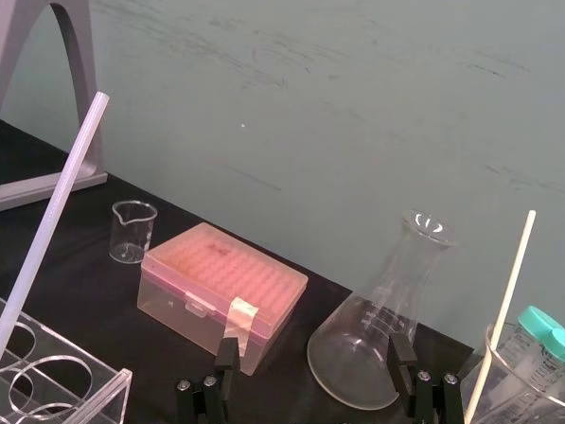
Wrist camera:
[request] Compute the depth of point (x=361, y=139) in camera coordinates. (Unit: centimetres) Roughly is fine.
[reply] 63 centimetres
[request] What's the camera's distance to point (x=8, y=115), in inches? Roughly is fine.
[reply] 35 inches
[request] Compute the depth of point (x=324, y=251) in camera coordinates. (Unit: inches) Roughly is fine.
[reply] 28 inches
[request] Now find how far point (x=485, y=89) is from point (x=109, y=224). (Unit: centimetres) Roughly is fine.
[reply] 54 centimetres
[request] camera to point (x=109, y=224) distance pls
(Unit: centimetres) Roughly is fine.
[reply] 40 centimetres
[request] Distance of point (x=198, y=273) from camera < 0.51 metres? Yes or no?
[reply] yes
